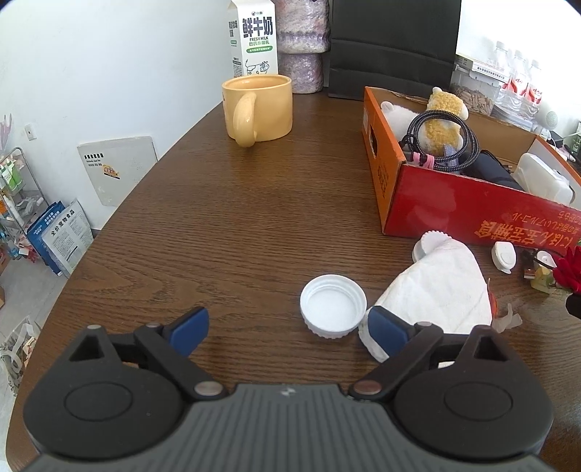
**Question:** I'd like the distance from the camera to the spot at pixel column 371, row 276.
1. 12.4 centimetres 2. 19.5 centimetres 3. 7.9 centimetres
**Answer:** 2. 19.5 centimetres

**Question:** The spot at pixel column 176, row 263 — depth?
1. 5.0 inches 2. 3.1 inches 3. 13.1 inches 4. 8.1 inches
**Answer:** 4. 8.1 inches

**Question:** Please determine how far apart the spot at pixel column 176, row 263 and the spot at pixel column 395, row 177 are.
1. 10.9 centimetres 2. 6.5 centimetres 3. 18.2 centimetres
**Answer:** 3. 18.2 centimetres

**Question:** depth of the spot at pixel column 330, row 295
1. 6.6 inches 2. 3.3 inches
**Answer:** 1. 6.6 inches

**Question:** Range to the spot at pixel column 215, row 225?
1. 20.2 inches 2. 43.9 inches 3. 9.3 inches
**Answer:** 3. 9.3 inches

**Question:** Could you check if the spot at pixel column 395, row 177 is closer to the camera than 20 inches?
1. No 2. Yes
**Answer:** 2. Yes

